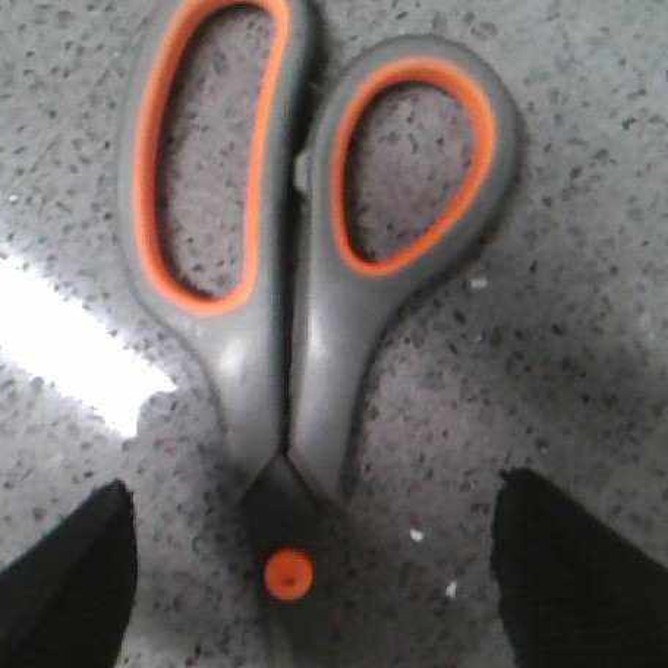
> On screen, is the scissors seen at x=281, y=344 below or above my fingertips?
Above
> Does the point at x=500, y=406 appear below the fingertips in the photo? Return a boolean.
False
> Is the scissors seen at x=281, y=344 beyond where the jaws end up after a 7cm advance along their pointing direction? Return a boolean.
False
